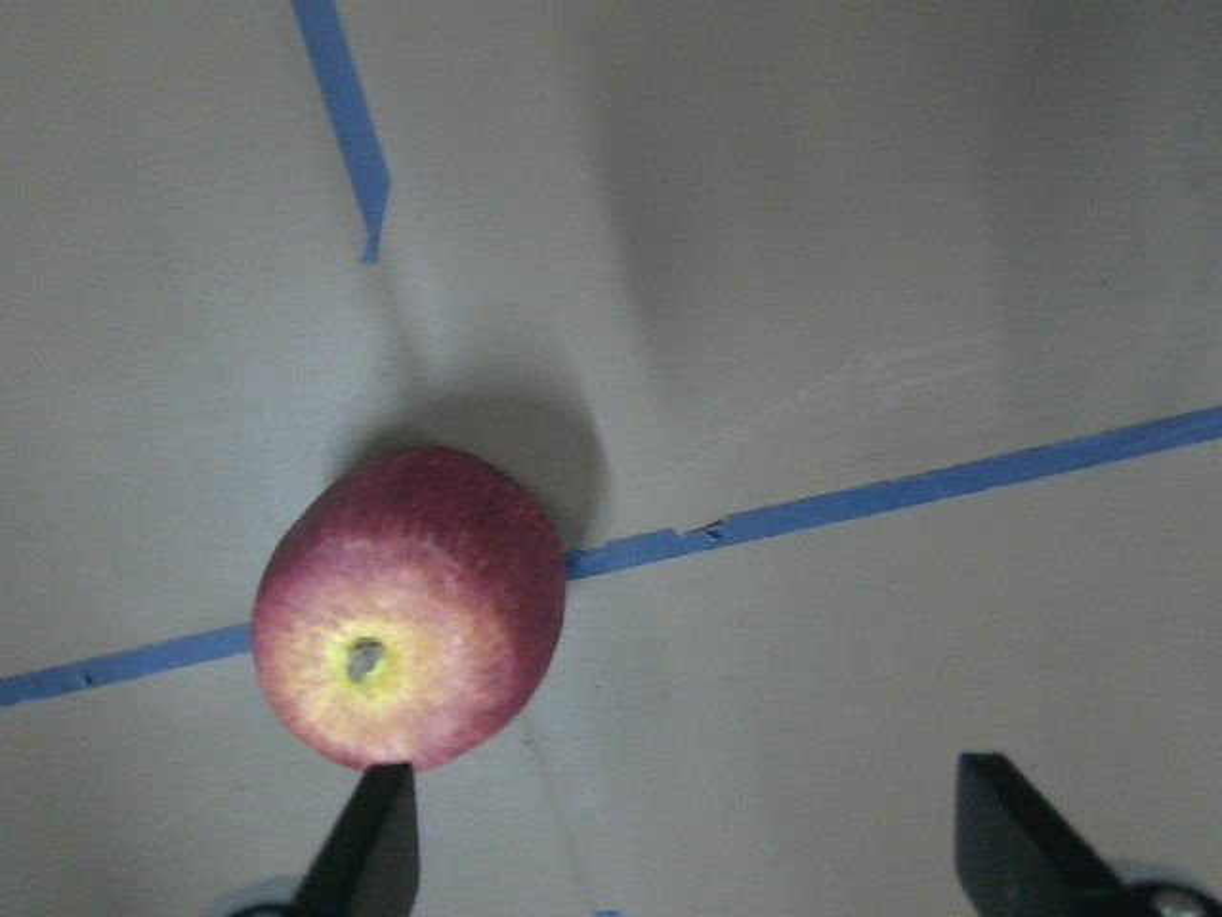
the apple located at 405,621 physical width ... 8 cm
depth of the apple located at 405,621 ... 20 cm
